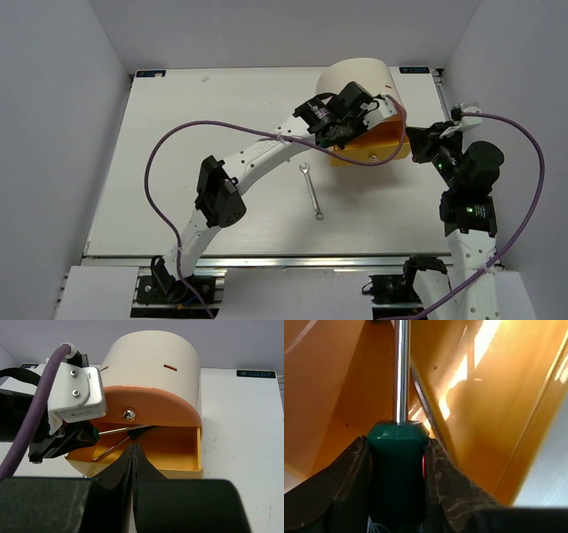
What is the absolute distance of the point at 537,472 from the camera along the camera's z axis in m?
0.312

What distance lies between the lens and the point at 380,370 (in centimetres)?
21.7

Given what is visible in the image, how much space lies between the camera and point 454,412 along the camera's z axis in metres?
0.216

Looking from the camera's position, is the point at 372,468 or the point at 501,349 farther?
the point at 501,349

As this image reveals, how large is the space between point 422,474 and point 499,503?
0.048 meters

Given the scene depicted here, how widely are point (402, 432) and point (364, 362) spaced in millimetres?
101

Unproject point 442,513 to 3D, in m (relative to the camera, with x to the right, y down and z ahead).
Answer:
(0.003, 0.017, 0.076)

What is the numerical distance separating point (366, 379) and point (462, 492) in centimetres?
14.4

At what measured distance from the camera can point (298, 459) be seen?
0.479 ft

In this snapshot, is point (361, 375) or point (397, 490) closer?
point (397, 490)

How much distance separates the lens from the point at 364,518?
0.120 meters

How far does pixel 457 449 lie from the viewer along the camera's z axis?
221 millimetres

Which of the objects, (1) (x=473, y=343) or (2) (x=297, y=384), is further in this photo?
(1) (x=473, y=343)

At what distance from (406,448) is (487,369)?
98mm

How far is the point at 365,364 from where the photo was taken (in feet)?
0.711

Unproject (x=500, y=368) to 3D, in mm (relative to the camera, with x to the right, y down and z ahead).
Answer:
(41, -32, 204)

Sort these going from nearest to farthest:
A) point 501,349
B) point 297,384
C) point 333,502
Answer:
point 333,502, point 297,384, point 501,349

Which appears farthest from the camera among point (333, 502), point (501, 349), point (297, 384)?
point (501, 349)

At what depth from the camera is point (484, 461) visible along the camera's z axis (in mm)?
216

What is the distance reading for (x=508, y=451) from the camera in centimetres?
21.1

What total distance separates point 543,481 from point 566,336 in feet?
0.518

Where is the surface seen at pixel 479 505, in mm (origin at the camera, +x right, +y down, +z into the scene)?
(12, 17, 82)

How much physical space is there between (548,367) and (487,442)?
53mm
